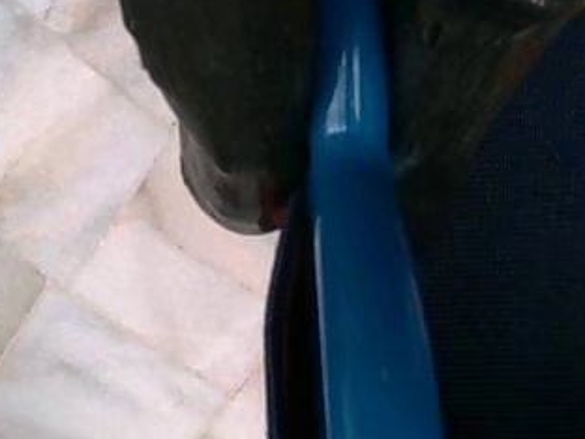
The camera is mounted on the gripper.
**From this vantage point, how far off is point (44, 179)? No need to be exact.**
About 93 cm.

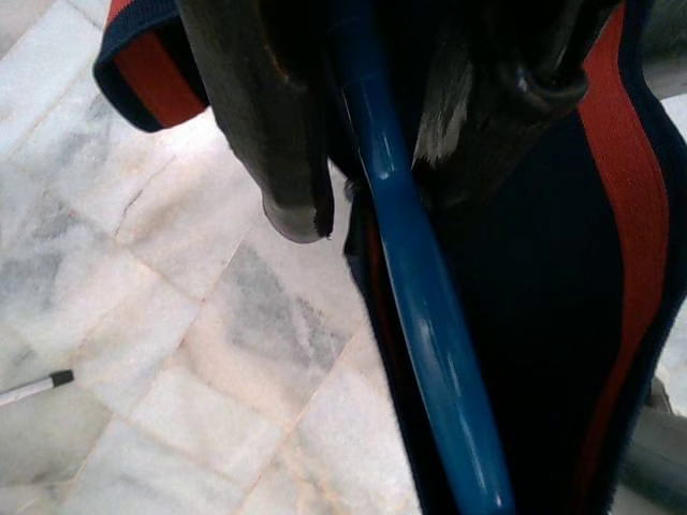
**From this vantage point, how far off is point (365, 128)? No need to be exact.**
About 8 cm.

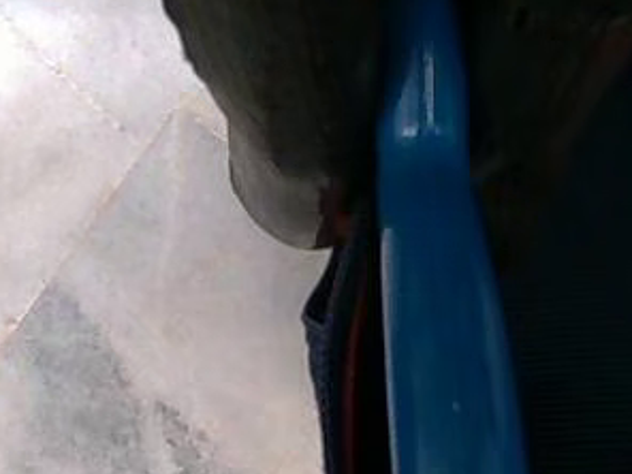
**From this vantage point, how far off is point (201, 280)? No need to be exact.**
About 69 cm.

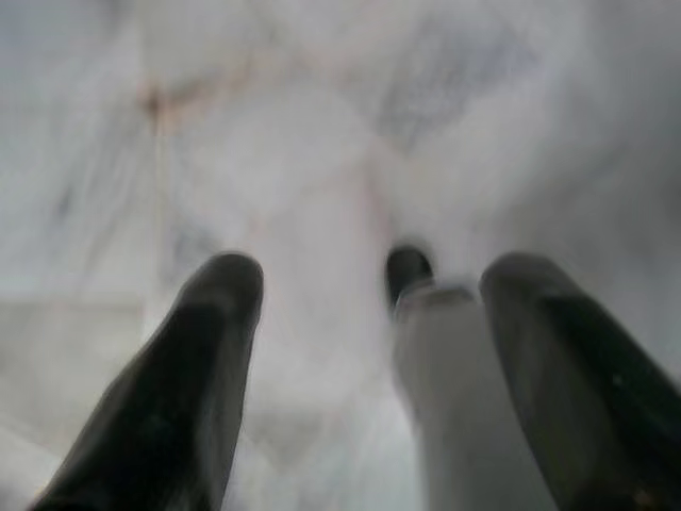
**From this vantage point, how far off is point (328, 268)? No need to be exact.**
About 61 cm.

